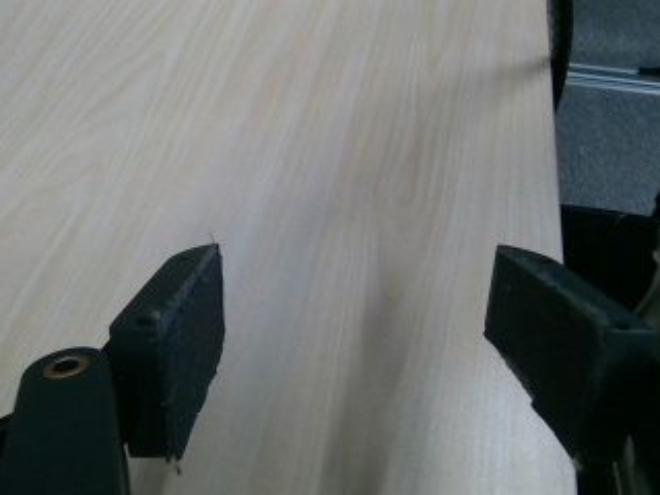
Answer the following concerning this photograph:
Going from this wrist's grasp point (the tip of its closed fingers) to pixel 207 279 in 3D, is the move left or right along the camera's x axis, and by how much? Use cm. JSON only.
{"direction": "left", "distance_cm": 3.2}

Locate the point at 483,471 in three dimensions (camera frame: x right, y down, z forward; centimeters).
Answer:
(5.2, 7.6, 15.2)

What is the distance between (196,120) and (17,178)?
0.322 feet

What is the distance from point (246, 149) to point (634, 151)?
1167 millimetres

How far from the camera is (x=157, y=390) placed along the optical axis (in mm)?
71

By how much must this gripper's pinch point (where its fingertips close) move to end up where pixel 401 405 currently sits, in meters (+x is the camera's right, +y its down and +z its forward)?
(0.020, 0.050, 0.051)

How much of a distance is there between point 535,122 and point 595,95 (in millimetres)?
1169

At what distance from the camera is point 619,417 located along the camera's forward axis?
0.072m

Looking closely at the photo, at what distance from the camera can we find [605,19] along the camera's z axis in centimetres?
135.9

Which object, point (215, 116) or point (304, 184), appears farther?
point (215, 116)

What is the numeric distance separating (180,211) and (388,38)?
0.562ft

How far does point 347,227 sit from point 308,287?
0.035 m

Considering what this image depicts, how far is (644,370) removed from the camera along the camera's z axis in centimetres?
7.0

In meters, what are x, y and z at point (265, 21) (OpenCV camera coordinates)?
(-0.043, -0.150, 0.295)

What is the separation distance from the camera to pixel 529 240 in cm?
20.0

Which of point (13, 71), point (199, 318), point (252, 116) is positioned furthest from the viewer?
point (13, 71)

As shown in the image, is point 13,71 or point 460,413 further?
point 13,71

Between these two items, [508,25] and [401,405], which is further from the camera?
[508,25]

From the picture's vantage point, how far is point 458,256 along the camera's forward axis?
0.646 ft

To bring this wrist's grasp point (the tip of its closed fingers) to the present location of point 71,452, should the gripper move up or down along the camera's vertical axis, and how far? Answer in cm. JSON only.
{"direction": "down", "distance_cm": 1.7}

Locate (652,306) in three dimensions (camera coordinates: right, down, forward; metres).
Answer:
(0.225, 0.041, 0.317)

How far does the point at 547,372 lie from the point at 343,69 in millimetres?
227

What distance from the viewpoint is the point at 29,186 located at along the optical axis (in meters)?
0.226

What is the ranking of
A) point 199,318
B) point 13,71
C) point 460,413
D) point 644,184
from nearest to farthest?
point 199,318 → point 460,413 → point 13,71 → point 644,184

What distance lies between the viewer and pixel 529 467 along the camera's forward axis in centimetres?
15.3

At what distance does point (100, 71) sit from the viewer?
27.4 cm

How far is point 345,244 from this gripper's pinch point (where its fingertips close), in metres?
0.089
